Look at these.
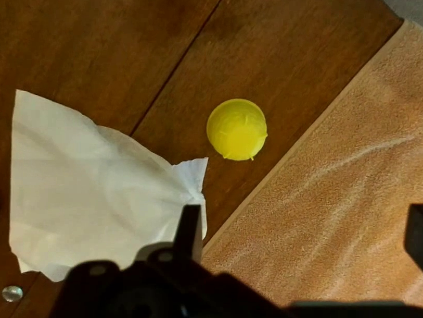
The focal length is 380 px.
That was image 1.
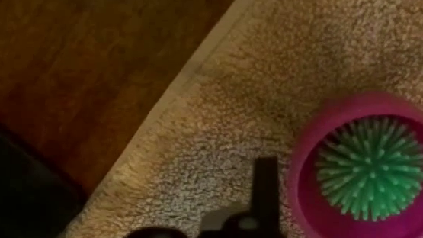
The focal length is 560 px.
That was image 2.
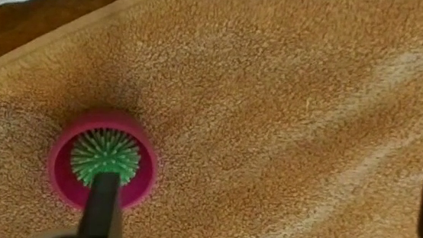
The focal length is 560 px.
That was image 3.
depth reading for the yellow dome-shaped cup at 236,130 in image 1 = 34.5 cm
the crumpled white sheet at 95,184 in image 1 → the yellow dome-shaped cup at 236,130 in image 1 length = 14.5 cm
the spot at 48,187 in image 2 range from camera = 22.8 cm
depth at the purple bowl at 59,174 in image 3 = 29.9 cm
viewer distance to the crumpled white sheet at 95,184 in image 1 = 37.0 cm
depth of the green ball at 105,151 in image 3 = 29.8 cm
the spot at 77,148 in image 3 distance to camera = 29.9 cm
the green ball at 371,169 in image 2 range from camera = 18.0 cm
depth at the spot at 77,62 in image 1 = 33.9 cm
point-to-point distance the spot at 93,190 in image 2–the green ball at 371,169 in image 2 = 11.6 cm
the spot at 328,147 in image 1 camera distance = 39.5 cm
